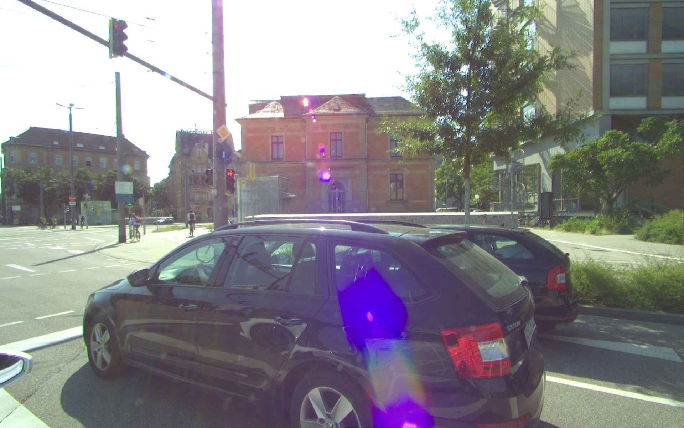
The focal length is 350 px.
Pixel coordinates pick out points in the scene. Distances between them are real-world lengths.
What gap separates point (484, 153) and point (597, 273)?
9.56 feet

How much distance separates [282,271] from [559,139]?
574 centimetres

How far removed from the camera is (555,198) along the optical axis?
94.9 ft

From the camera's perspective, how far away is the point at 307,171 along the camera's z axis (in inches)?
1398

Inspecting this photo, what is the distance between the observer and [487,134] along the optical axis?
648 cm

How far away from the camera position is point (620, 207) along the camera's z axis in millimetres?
26160

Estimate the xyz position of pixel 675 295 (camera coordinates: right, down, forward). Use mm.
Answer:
(5139, 1116, 5389)

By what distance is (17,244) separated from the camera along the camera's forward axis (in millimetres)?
20039

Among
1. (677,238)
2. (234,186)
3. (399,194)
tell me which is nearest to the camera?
(234,186)

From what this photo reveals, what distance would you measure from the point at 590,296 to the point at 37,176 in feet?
269

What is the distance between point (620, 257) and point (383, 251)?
12.4 m

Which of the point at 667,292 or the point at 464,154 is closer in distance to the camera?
the point at 667,292

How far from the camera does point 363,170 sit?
116 feet

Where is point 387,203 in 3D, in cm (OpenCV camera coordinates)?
(465, -167, 3594)

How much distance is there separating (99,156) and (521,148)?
303ft

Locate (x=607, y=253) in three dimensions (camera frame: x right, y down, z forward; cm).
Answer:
(929, 110, 1225)

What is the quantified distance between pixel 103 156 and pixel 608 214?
91798 mm

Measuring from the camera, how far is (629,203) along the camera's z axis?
2189 cm

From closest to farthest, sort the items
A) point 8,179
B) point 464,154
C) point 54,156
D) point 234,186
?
point 464,154 → point 234,186 → point 8,179 → point 54,156

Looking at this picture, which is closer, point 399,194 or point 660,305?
point 660,305

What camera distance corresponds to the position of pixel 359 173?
35301mm

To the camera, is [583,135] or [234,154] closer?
[583,135]

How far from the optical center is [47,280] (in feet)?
29.8
